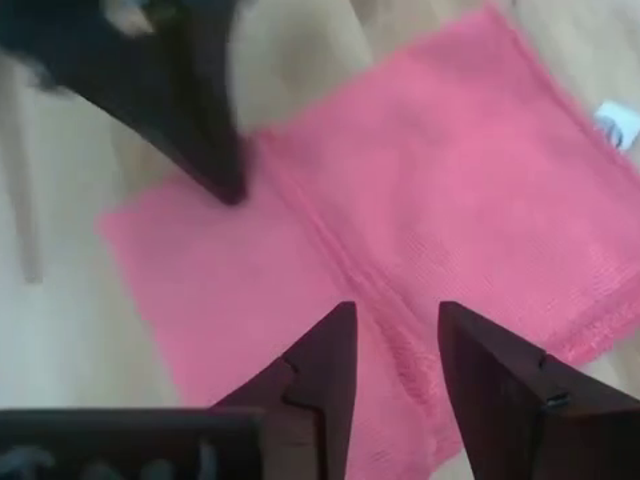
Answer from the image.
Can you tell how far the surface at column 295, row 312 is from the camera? 18.3 cm
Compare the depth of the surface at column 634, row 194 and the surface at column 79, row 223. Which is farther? the surface at column 79, row 223
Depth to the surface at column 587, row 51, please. 19.3 cm
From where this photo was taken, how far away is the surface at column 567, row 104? 18.8 cm
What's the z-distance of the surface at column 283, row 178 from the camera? 19.9 cm
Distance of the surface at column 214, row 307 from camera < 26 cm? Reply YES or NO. YES
